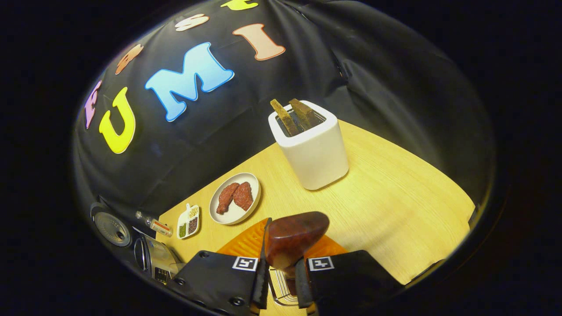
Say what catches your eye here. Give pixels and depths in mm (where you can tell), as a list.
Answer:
- wire chopstick holder [281,287]
- white toaster [309,146]: 224 mm
- wooden spoon [293,239]: 59 mm

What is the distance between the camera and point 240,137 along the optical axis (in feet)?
1.93

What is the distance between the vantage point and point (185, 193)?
1.960ft

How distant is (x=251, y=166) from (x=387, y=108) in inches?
26.55

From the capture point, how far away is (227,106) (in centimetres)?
50.7

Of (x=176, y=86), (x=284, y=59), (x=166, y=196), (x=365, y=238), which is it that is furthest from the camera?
(x=166, y=196)

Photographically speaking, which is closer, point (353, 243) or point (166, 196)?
point (353, 243)

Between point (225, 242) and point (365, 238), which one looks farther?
point (225, 242)

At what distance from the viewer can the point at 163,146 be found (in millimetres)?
461

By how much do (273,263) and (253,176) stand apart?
0.36 metres

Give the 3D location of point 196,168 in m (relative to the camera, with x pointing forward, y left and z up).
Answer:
(0.571, 0.404, -0.041)

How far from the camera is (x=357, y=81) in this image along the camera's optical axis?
0.51 metres

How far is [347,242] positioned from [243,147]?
0.56 metres

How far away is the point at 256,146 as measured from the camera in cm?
63.4

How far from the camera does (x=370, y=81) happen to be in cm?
46.2

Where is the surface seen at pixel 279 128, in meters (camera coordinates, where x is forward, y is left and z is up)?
(0.271, 0.006, 0.073)

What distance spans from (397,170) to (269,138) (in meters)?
0.53

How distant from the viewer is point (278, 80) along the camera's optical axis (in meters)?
0.53
